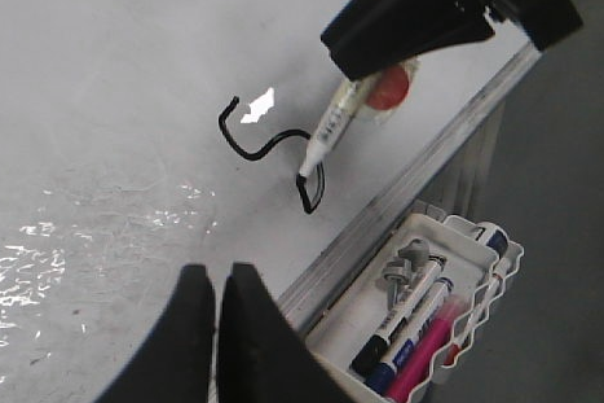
Q1. Robot self-check: advance 0.2 m in gripper direction; still short of the marker at (366, 360)? True or false?
A1. true

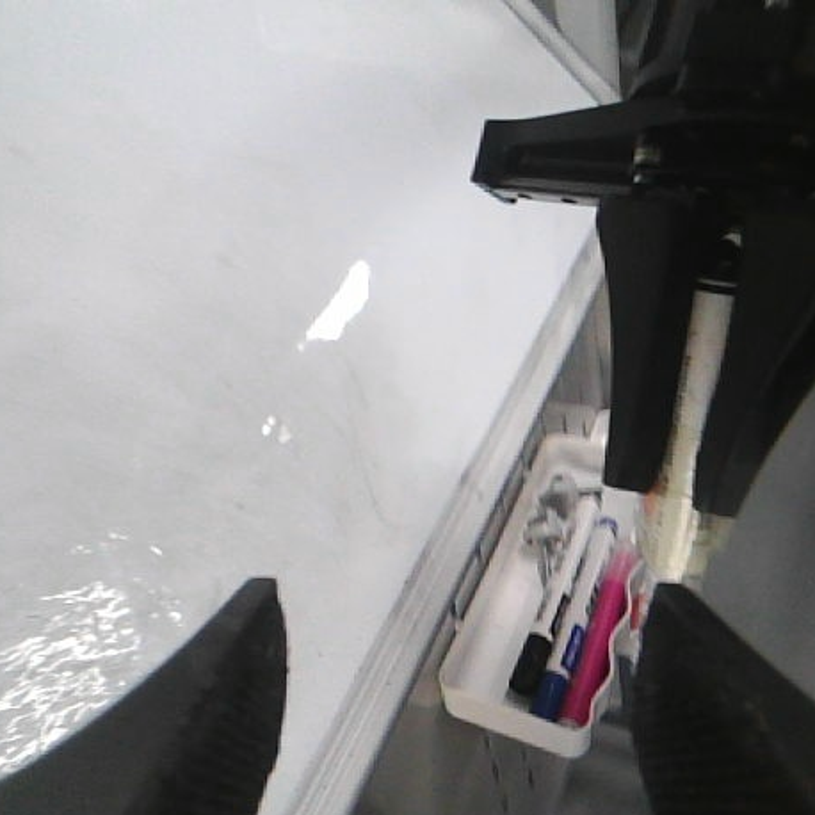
Q2. Robot self-check: advance 0.14 m in gripper direction; still short of the small white tray at (479, 662)? True or false?
A2. true

